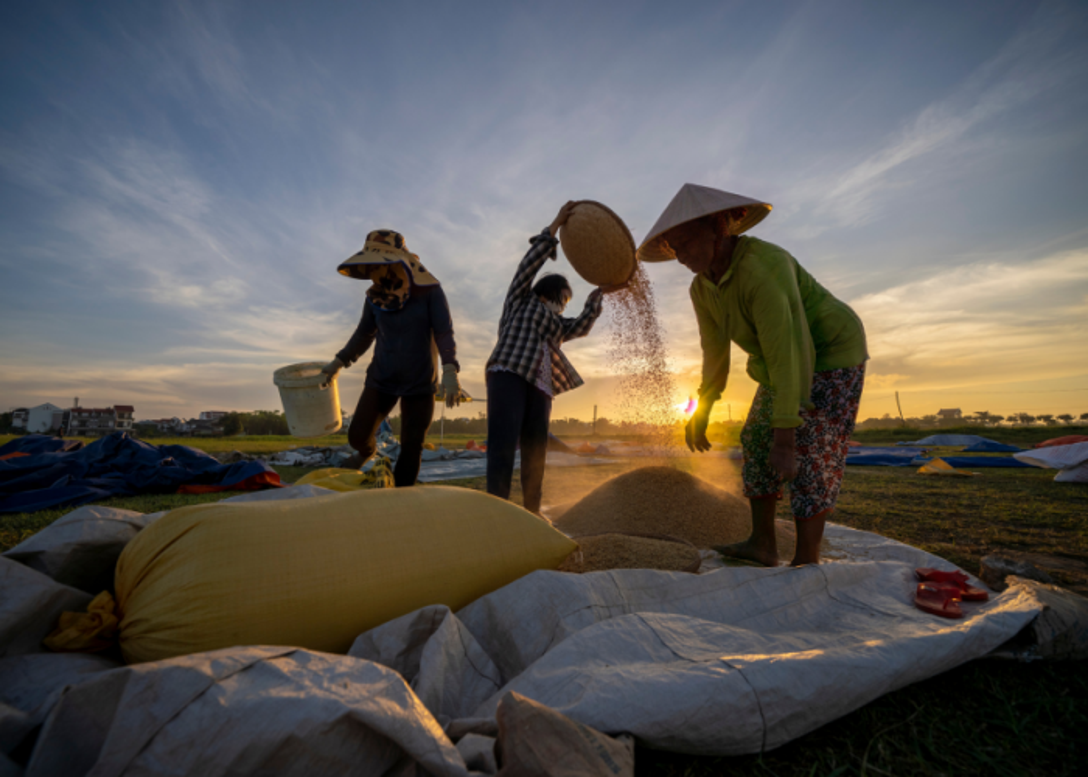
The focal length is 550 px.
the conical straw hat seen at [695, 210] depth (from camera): 1781 mm
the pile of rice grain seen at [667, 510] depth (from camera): 2728 mm
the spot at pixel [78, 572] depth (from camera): 1181 mm
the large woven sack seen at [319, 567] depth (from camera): 1168 mm
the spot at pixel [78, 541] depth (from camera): 1181 mm
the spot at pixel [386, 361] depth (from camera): 2570 mm
